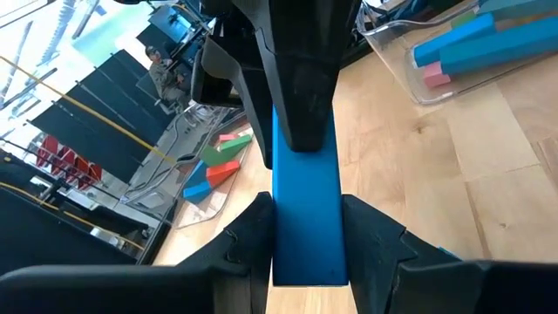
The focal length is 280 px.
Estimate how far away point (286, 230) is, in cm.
9.4
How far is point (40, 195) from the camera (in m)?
2.056
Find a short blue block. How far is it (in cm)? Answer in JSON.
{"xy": [309, 254], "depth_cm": 9.1}
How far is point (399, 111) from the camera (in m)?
0.329
